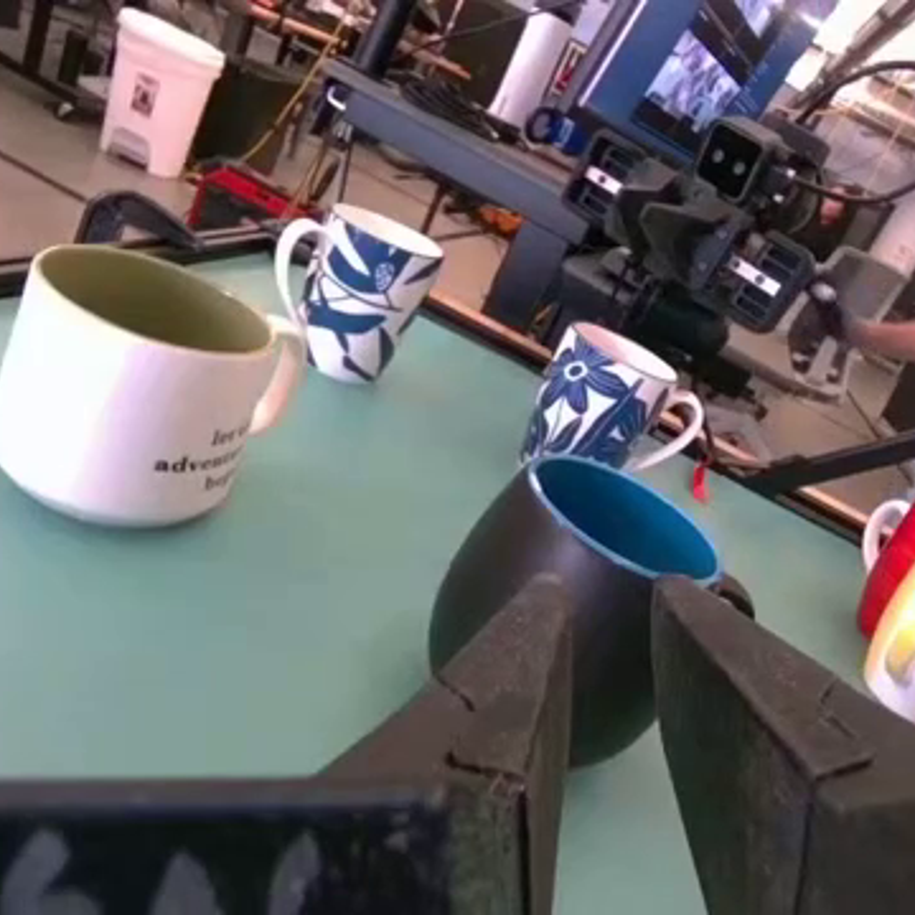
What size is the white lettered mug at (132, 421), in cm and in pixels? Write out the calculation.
True size ≈ 11.8 cm
Opposite edges: (99, 522), (182, 271)
Apparent size = √((182 - 99)² + (522 - 271)²) = 264 px
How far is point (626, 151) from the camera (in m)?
0.598
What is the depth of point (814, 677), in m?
0.074
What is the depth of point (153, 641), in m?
0.305
